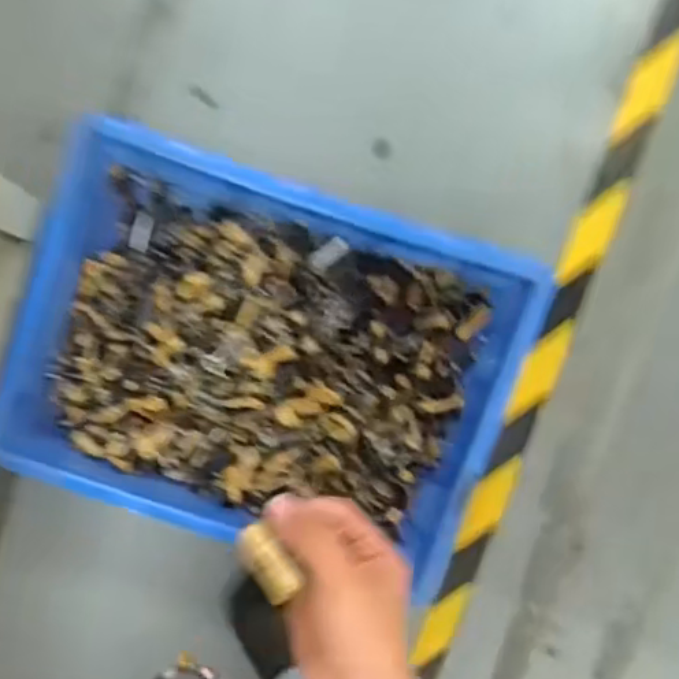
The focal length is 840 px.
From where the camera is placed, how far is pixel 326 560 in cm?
40.8

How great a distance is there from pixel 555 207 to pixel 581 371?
20.0 centimetres

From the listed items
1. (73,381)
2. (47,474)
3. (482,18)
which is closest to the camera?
(47,474)

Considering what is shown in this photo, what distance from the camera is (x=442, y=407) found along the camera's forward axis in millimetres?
905

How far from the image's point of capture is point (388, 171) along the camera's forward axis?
1044mm

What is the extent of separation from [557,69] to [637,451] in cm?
43.3

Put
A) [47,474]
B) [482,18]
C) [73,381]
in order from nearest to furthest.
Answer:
[47,474]
[73,381]
[482,18]

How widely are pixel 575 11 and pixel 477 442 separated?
47.6 cm

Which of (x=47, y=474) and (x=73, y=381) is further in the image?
(x=73, y=381)

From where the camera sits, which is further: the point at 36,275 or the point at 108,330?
the point at 108,330

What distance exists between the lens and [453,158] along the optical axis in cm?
103.8

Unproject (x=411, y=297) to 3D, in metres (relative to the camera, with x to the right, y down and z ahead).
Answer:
(0.070, -0.040, 0.926)

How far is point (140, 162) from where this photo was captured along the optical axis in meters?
0.857

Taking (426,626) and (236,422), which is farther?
(426,626)

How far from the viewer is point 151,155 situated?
0.855m

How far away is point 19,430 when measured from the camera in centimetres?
82.9

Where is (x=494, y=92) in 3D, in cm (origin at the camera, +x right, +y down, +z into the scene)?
(16.1, -26.4, 101.9)

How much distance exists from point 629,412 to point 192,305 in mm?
520

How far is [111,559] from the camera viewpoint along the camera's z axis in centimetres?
99.4

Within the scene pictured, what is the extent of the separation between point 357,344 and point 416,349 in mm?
64

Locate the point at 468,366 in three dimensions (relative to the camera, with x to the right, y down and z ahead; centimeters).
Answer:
(13.1, 3.2, 93.0)

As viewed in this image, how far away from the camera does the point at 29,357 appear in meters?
0.831
